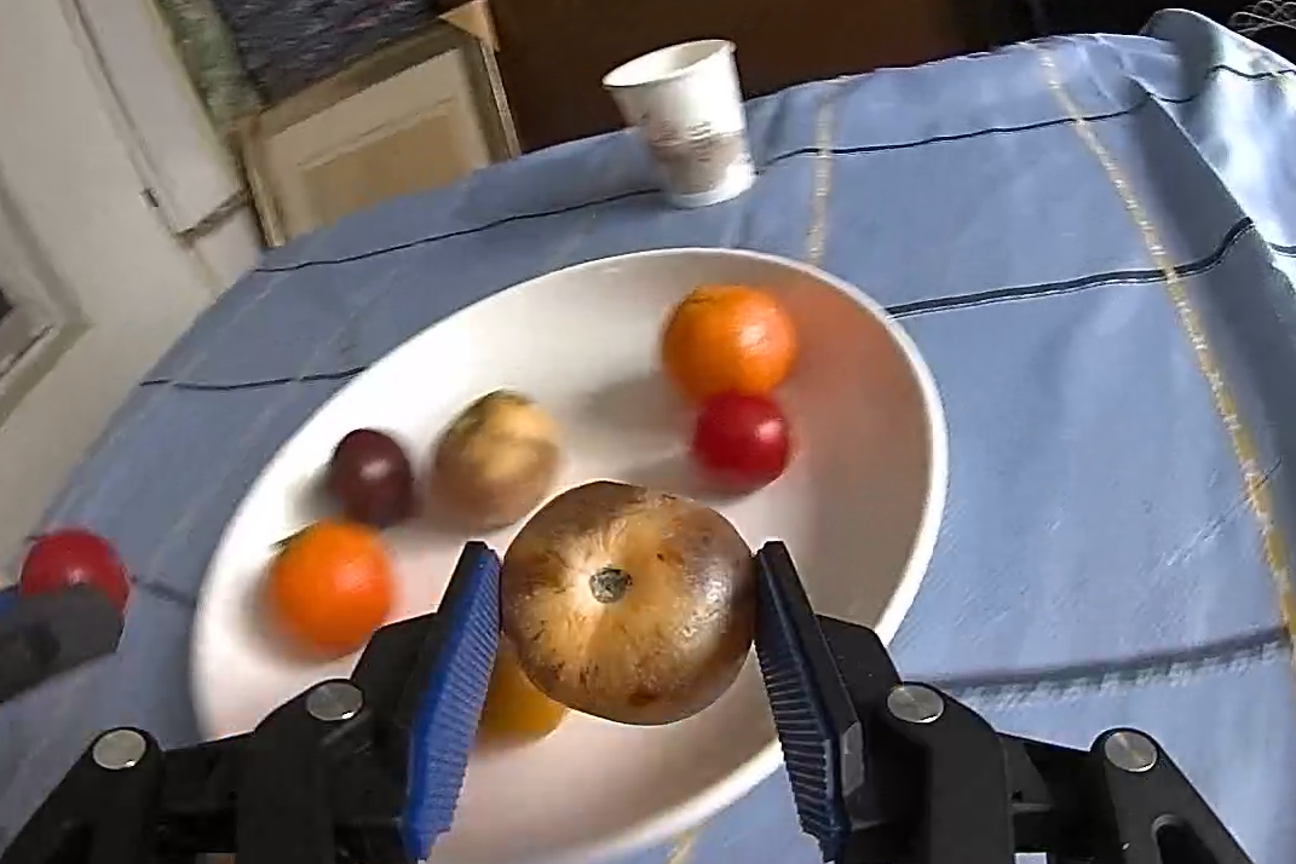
[INFO] the red fruit located at 741,442 grip opening: 30 mm
[INFO] farther object (the round brown fruit located at 626,588 | the white dish): the white dish
